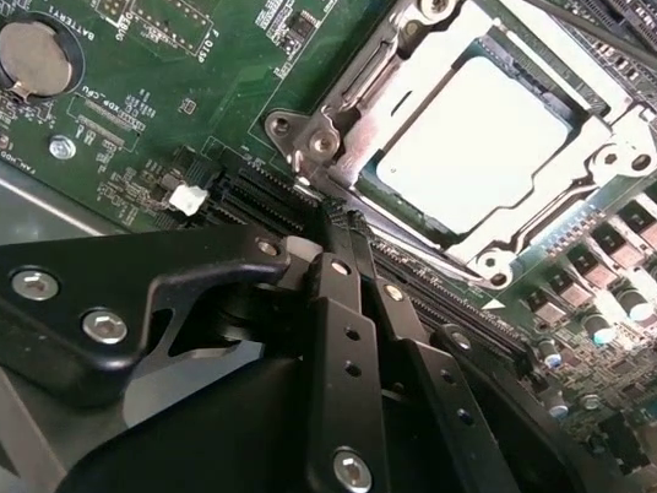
**Question:** Pixel (220, 461) and the cpu cover at (401, 38): which of them is farther from the lens? Use a full sentence.
**Answer:** Of the two, pixel (220, 461) and the cpu cover at (401, 38), the farther is the cpu cover at (401, 38).

**Question:** pixel (271, 391) vs the round coin battery at (33, 59), which is further away
Use a full sentence.
**Answer:** Out of pixel (271, 391) and the round coin battery at (33, 59), the one further from the camera is the round coin battery at (33, 59).

**Question:** Checking: how far is pixel (283, 103) from my camera right now? Tell me briefly.
**Answer:** Pixel (283, 103) lies at roughly 142mm from the camera.

**Question:** how far apart the round coin battery at (33, 59) and the cpu cover at (401, 38)
Use a full sentence.
**Answer:** The 3D distance between the round coin battery at (33, 59) and the cpu cover at (401, 38) comes to 99mm.

**Question:** What's the range from the camera to pixel (275, 37)? Tell me briefly.
**Answer:** The range from the camera to pixel (275, 37) is 132mm.

